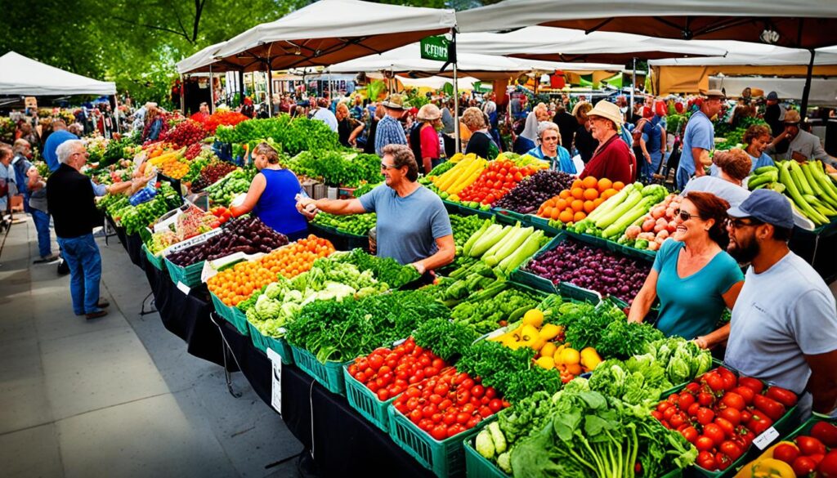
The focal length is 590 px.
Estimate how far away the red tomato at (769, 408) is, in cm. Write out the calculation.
Endpoints: (754, 398), (784, 413)
Real span ≈ 14.6 cm
Apparent span = √((784 − 754)² + (413 − 398)²) = 34 px
Distance = focal length × real span ÷ apparent span = 590 × 14.6 ÷ 34 = 253.4 cm
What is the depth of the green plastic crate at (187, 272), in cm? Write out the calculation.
Endpoints: (164, 263), (204, 263)
Real span ≈ 35.1 cm
Apparent span = 204 − 164 = 40 px
Distance = focal length × real span ÷ apparent span = 590 × 35.1 ÷ 40 = 517.7 cm
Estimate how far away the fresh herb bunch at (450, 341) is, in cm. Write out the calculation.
Endpoints: (419, 325), (465, 352)
Real span ≈ 28.0 cm
Apparent span = √((465 − 419)² + (352 − 325)²) = 53 px
Distance = focal length × real span ÷ apparent span = 590 × 28.0 ÷ 53 = 311.7 cm
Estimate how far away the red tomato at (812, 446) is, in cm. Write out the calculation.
Endpoints: (797, 445), (824, 445)
Real span ≈ 10.4 cm
Apparent span = 824 − 797 = 27 px
Distance = focal length × real span ÷ apparent span = 590 × 10.4 ÷ 27 = 227.3 cm
